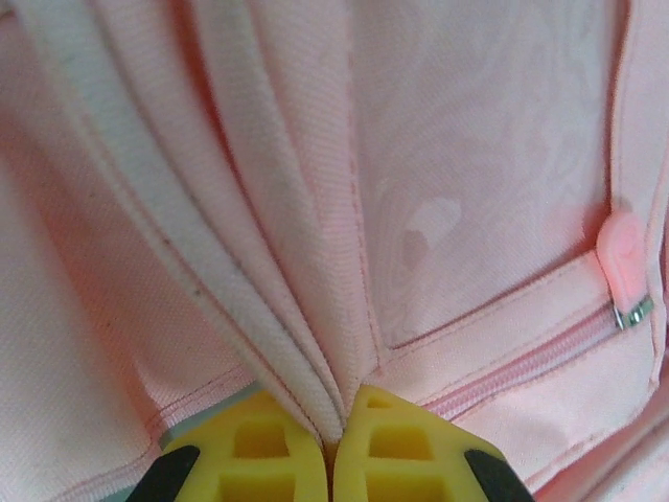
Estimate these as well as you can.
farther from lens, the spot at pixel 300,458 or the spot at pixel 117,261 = spot at pixel 117,261
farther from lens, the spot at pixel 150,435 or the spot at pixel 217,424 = spot at pixel 150,435
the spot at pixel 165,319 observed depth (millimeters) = 90
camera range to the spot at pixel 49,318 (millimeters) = 82
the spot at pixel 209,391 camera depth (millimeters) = 97
